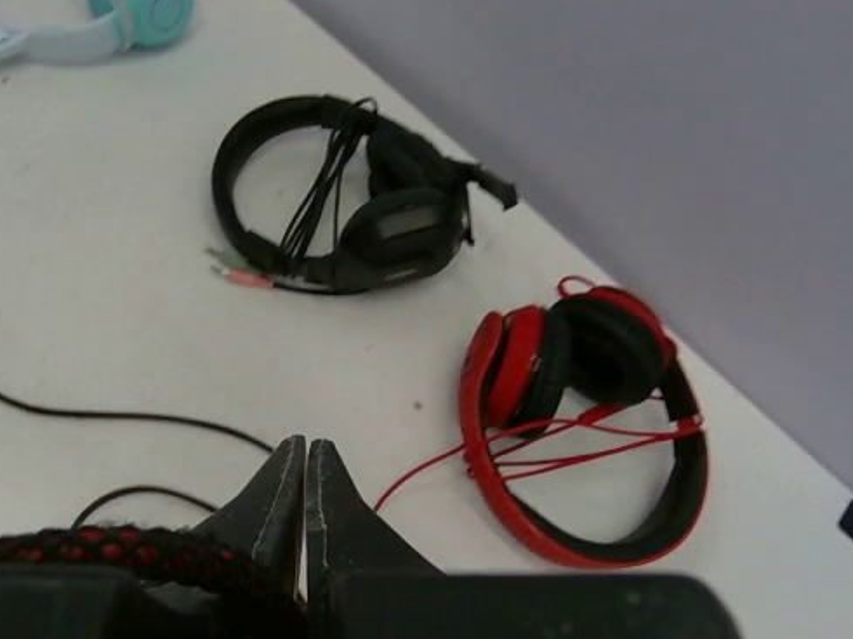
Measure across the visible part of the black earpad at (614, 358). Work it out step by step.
Physical size ≈ 7.6 cm
Endpoints: (601, 298), (624, 403)
Size in pixels = sqrt((624 - 601)^2 + (403 - 298)^2) = 107 px
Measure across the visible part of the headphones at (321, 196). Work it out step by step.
Physical size ≈ 19.4 cm
Endpoints: (221, 143), (446, 263)
Size in pixels = sqrt((446 - 221)^2 + (263 - 143)^2) = 255 px
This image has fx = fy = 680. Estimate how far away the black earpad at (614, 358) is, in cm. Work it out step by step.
Distance from the camera = focal length * physical size / size in pixels = 680 * 7.6 / 107 = 48.3 cm
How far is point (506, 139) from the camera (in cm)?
57.0
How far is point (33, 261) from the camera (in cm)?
48.0
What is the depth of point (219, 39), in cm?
61.2
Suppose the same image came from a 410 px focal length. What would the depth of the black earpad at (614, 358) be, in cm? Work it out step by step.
Distance from the camera = focal length * physical size / size in pixels = 410 * 7.6 / 107 = 29.1 cm
